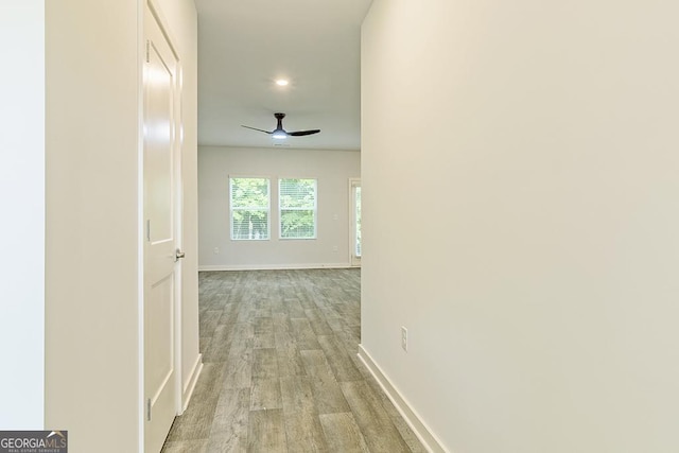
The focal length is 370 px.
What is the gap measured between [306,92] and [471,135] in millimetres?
3588

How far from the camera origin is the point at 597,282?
89 cm

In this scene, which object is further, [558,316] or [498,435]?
[498,435]

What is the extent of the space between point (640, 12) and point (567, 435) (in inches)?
40.5

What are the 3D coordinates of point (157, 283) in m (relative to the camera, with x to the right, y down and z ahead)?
(-0.84, 0.27, 1.72)

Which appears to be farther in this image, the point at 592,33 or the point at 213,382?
the point at 213,382

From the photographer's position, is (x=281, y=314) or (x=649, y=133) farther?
(x=281, y=314)

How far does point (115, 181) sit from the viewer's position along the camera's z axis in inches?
48.2

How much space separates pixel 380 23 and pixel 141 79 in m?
1.71

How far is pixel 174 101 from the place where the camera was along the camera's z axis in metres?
2.06

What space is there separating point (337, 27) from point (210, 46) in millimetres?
1211

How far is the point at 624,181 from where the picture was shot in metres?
0.82

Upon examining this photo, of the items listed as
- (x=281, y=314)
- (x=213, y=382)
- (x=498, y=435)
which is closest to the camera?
(x=498, y=435)

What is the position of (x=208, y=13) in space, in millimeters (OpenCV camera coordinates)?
(-998, -1625, 2820)

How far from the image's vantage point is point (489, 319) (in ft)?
4.34

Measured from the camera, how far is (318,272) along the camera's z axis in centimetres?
777

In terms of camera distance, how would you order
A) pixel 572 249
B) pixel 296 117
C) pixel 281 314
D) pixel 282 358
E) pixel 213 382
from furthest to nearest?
pixel 296 117, pixel 281 314, pixel 282 358, pixel 213 382, pixel 572 249

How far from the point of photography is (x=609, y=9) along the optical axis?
2.79 ft

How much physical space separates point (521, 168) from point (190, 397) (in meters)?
2.23

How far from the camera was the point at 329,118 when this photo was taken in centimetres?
576

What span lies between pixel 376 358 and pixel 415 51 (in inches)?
79.2

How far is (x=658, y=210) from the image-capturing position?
752 millimetres

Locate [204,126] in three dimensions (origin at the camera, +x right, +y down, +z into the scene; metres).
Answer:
(-2.29, -1.69, 6.26)
